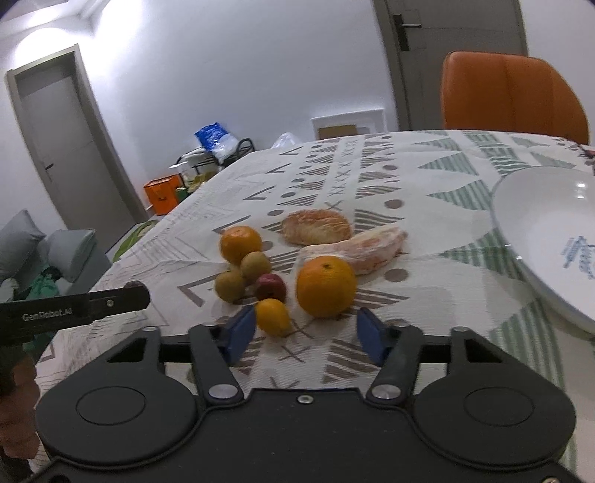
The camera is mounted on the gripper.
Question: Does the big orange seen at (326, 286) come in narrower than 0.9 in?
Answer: No.

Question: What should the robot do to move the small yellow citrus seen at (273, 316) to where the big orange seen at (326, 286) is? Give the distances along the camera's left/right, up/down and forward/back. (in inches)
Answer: right by 1.3, up by 0.8, back by 0.2

